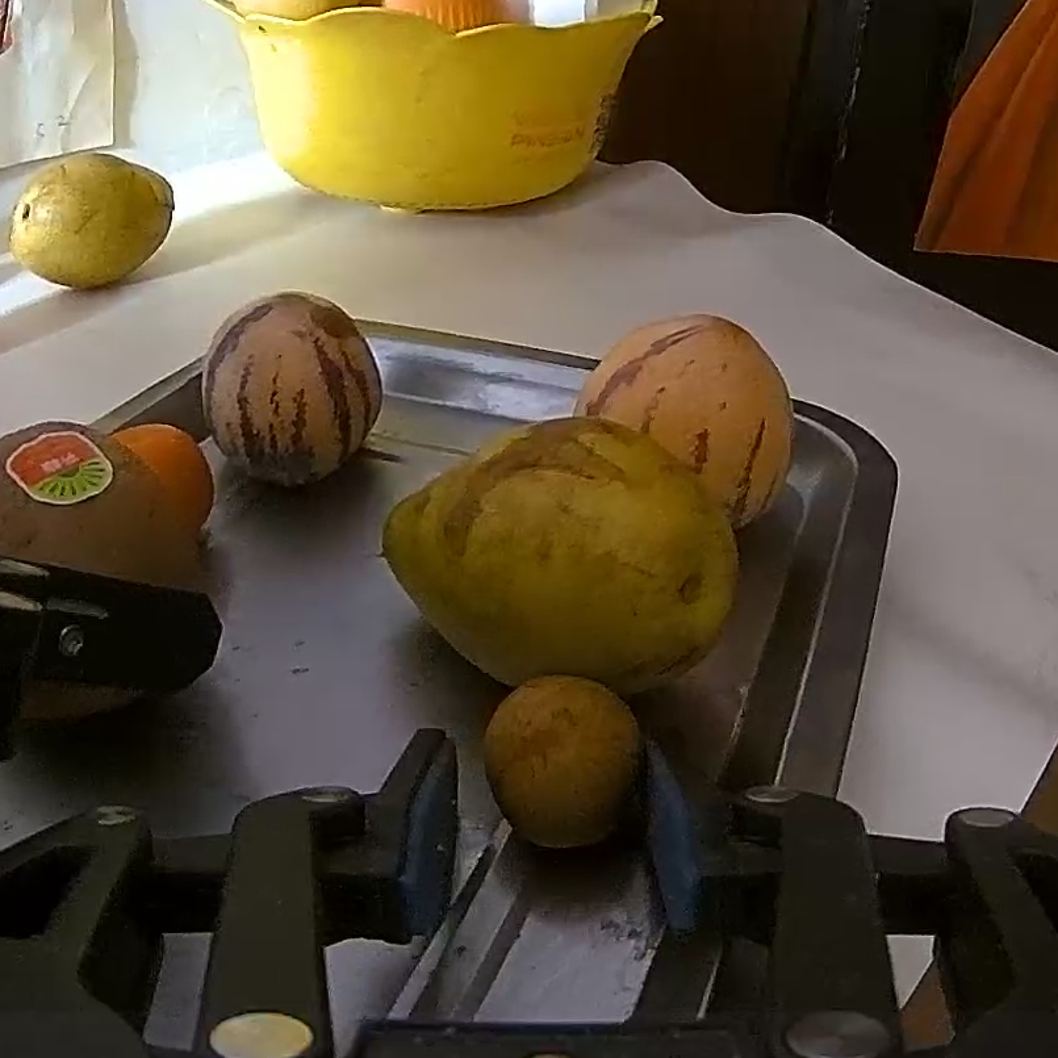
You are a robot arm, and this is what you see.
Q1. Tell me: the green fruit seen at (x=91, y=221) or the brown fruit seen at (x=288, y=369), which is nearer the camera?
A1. brown fruit

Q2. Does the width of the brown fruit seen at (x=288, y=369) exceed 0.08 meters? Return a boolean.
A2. false

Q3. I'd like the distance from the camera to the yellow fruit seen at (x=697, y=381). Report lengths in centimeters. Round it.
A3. 21

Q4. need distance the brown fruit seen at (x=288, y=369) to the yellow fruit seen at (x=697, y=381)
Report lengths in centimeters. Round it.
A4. 10

